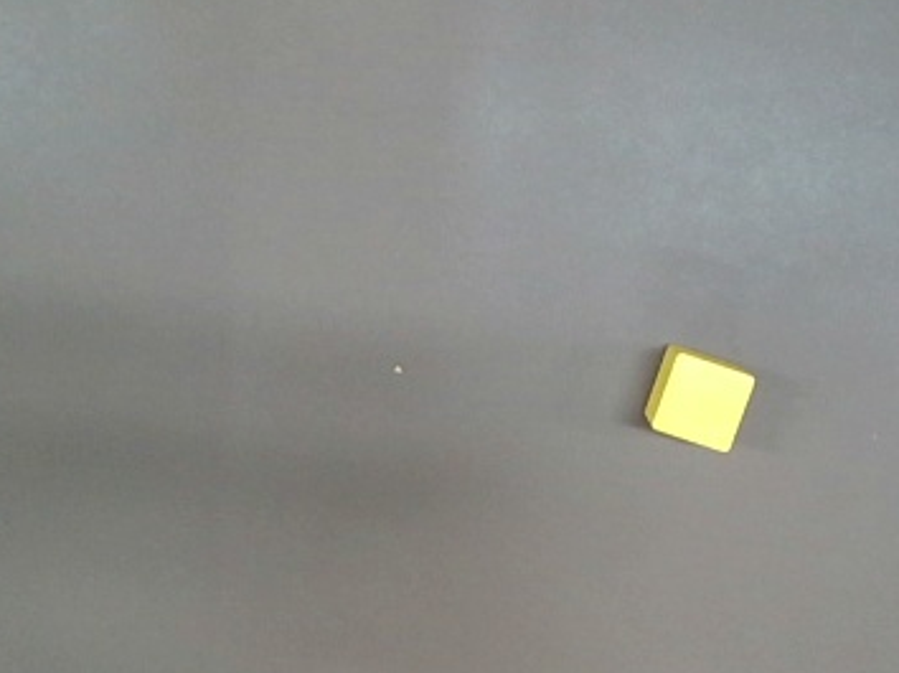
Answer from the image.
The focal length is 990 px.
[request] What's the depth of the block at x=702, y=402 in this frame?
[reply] 23 inches.
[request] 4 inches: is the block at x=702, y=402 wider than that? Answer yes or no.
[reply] No.
